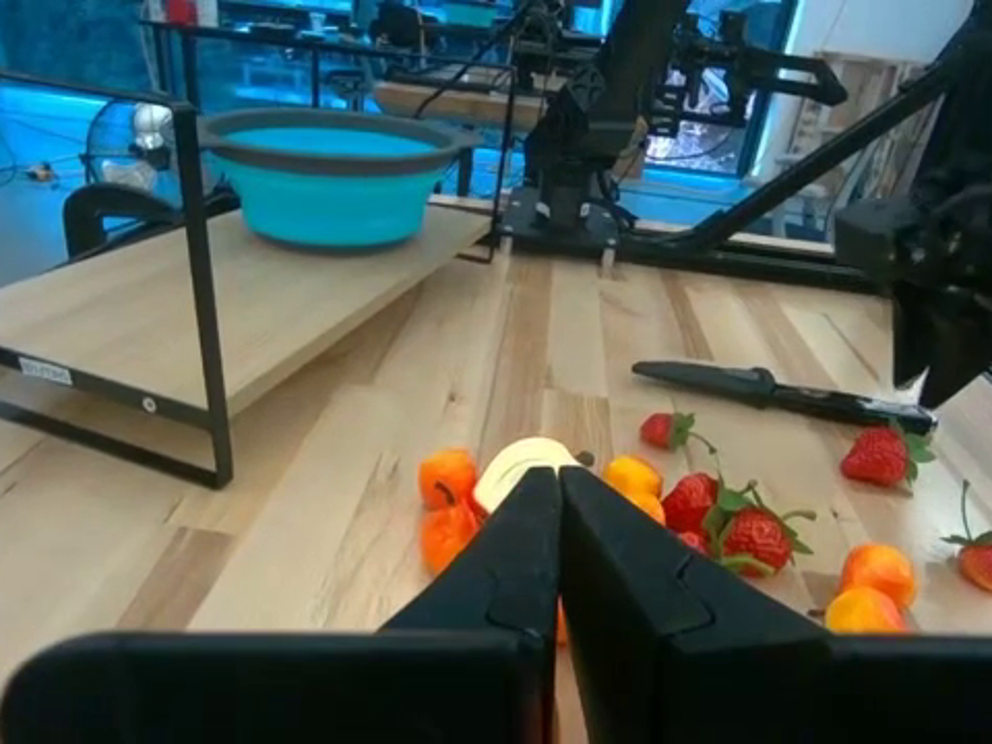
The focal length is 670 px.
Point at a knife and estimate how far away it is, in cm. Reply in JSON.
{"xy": [745, 385], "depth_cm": 47.0}
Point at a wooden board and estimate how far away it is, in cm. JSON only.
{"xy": [98, 317], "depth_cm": 39.1}
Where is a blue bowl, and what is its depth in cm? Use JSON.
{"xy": [331, 172], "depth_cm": 45.7}
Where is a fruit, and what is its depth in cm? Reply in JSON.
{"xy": [879, 569], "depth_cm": 29.8}
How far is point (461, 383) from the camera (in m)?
0.460
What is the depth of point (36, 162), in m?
3.358
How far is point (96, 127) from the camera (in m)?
3.125
